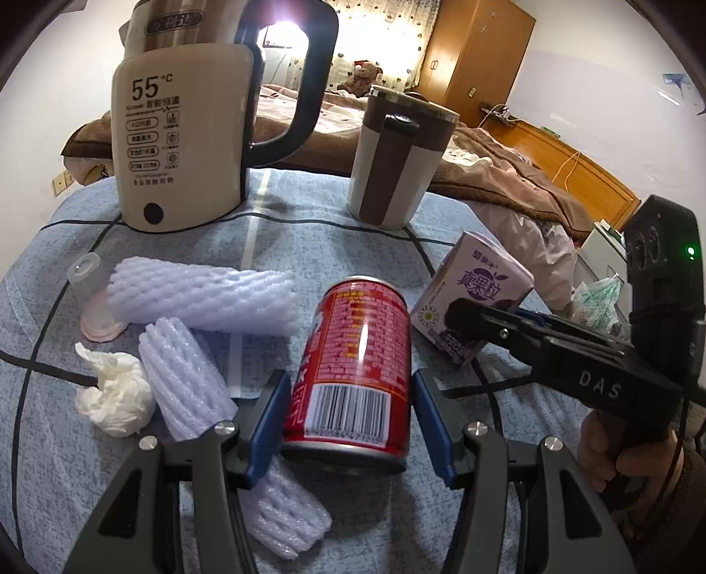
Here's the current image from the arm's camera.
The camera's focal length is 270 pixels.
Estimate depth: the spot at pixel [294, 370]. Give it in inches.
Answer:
About 5.4 in.
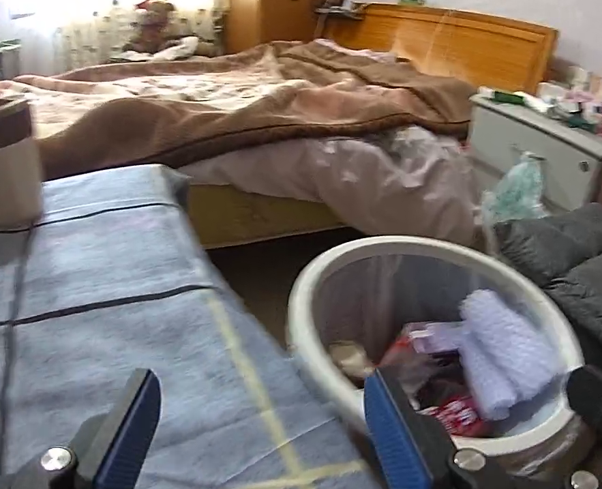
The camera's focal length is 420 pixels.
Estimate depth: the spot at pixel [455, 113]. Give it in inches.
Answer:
About 44.3 in.
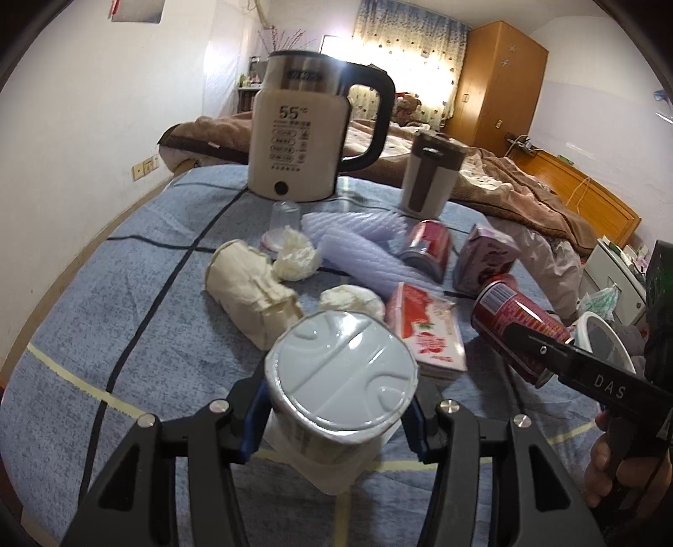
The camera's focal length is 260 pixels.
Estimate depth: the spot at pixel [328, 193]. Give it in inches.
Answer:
About 14.6 in.
